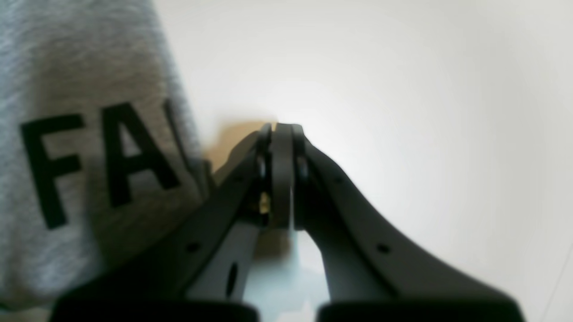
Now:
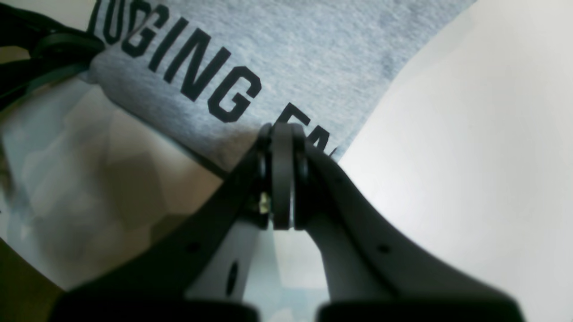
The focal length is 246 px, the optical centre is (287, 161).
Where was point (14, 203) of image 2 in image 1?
out of view
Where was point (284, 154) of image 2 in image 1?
on the gripper
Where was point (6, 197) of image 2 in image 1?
out of view
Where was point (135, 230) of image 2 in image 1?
out of view
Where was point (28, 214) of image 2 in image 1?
out of view
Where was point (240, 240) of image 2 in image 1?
on the gripper
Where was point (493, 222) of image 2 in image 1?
out of view
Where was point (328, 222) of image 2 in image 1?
on the gripper
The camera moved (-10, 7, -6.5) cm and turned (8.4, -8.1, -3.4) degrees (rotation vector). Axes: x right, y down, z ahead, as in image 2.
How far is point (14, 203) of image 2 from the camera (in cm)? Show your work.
Same point in image 1: out of view, so can't triangulate
Depth ≈ 16.0 cm
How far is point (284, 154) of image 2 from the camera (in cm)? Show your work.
Same point in image 1: it moves with the camera, so can't triangulate
Depth ≈ 9.2 cm
